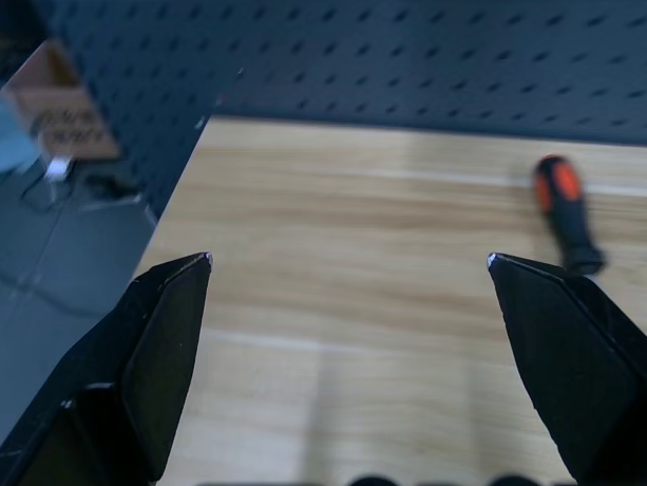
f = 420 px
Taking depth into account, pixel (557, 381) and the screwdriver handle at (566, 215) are 9 in apart.
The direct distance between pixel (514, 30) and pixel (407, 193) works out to 5 in.
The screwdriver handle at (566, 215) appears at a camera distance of 11 in.
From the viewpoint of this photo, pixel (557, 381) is 3 in away.
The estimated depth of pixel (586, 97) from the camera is 12 in.
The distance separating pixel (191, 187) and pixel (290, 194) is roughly 3 in.
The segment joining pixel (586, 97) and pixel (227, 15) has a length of 11 in.
